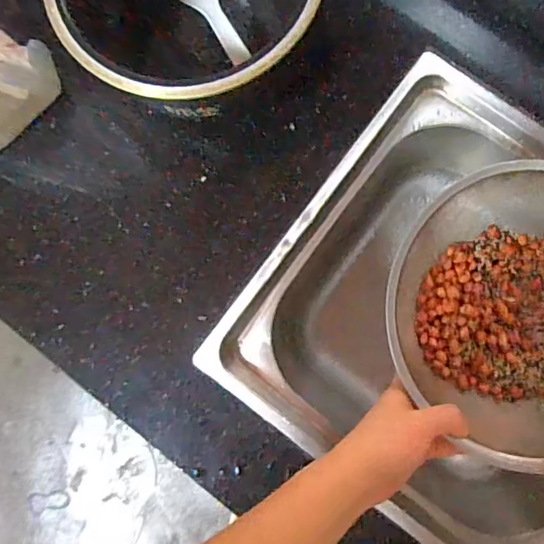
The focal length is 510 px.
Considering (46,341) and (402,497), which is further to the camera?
(46,341)

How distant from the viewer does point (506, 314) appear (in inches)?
17.38

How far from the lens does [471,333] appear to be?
43.5cm

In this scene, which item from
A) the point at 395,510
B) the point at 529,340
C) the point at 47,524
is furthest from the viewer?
the point at 47,524

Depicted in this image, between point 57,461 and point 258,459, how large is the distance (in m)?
1.012

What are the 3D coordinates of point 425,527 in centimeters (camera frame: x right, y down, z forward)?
(14.8, 24.2, 49.6)

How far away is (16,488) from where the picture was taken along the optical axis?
133.3 cm

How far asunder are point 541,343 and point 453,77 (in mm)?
274

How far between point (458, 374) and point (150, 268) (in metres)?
0.318

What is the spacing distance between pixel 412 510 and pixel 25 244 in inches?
18.43

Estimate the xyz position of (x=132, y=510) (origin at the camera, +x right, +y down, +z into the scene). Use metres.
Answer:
(-0.320, 0.558, 1.321)

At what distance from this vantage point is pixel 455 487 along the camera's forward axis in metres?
0.502

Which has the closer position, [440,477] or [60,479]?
[440,477]

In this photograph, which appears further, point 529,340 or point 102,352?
point 102,352

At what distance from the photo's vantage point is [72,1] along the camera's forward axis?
0.444m

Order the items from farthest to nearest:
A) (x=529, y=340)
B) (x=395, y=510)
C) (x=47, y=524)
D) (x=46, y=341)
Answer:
(x=47, y=524), (x=46, y=341), (x=395, y=510), (x=529, y=340)

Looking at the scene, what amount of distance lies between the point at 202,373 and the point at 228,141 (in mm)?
235

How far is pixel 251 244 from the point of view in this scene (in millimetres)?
529

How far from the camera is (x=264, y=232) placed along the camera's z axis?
1.739 ft

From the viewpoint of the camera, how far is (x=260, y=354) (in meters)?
0.532

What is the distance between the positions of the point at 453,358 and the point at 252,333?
20.1 centimetres

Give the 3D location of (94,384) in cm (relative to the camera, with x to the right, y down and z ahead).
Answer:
(-16.9, 10.8, 53.8)

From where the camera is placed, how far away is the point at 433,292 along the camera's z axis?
44.1 cm
